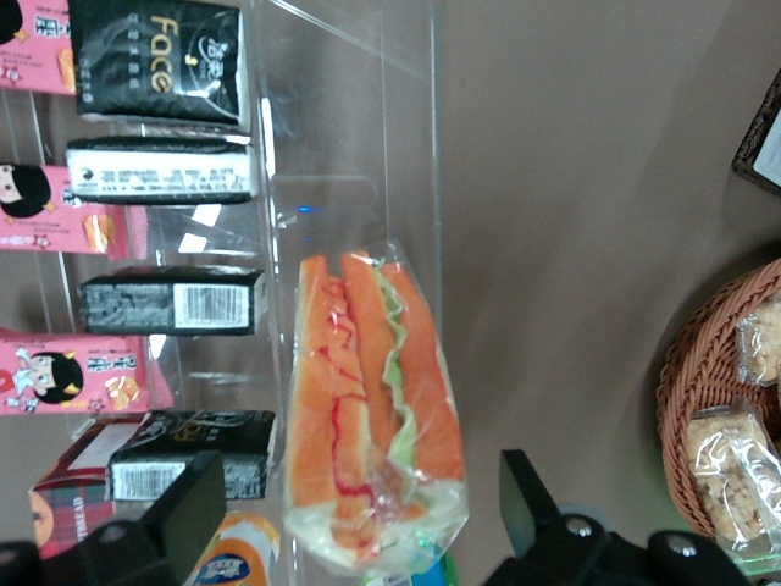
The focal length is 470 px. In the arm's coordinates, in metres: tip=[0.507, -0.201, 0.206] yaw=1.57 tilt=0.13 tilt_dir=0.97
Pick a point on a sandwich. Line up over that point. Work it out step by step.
Sandwich: pixel (372, 403)
Going straight down, the gripper lands at: (366, 455)
Error right in the image ≈ 0.002 m
Error up in the image ≈ 0.024 m
Image right, in the arm's axes = (cos(yaw), sin(yaw)) = (cos(1.57), sin(1.57)) = (0.001, 1.000)
Image up, in the arm's axes = (-sin(yaw), cos(yaw)) = (-1.000, 0.001)
Move = error right · image right + error up · image up = 0.002 · (0.001, 1.000) + 0.024 · (-1.000, 0.001) = (-0.024, 0.002) m
Goal = tip + move = (0.507, -0.201) + (-0.024, 0.002) = (0.483, -0.199) m
Length of the move = √((-0.024)² + 0.002²) = 0.024 m
Lined up already (within 0.02 m)? 0.024 ≥ 0.02, so no
